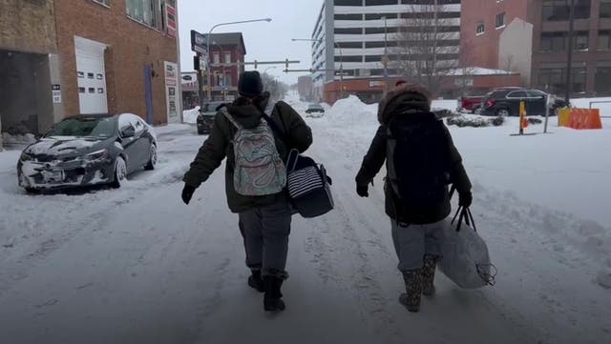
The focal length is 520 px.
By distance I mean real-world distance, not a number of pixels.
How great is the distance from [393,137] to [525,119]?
653 inches

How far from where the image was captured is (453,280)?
4.08 m

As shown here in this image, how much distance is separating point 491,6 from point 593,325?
73.9 m

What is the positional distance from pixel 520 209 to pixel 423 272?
332 centimetres

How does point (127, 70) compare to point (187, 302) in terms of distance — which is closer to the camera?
point (187, 302)

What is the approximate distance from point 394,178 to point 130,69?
79.0 ft

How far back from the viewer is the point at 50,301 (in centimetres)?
413

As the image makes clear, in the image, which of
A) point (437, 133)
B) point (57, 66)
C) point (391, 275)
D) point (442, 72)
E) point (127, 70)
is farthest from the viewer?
point (442, 72)

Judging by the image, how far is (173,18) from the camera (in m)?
33.5

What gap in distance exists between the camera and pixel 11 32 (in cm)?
1524

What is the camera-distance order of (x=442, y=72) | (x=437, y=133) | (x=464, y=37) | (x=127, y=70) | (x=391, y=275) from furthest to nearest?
(x=464, y=37) → (x=442, y=72) → (x=127, y=70) → (x=391, y=275) → (x=437, y=133)

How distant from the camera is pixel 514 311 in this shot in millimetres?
3867

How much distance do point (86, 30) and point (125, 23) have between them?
4.50 meters

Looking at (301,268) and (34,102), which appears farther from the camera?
(34,102)

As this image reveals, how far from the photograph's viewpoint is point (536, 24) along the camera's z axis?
57688mm

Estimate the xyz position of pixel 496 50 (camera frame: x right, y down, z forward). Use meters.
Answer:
(24.91, -15.78, 67.94)

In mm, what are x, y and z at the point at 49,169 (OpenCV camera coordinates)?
(-4220, -47, 8594)

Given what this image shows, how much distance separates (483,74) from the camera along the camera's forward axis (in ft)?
206

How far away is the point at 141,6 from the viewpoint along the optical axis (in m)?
27.7

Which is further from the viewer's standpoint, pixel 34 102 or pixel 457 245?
pixel 34 102

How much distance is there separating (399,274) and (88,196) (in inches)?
228

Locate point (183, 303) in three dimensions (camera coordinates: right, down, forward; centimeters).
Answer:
(-95, 103, 407)

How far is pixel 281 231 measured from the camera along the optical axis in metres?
3.84
